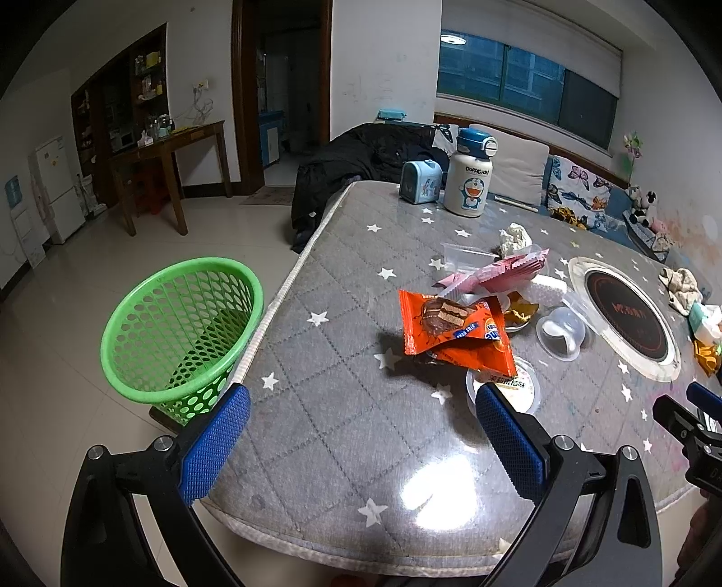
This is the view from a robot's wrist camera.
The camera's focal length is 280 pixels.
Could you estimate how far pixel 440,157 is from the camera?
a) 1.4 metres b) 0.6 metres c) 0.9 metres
a
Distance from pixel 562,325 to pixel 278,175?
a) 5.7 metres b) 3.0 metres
b
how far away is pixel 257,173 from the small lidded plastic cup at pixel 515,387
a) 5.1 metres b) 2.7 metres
b
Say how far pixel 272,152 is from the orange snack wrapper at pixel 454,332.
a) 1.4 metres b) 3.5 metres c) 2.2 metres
b
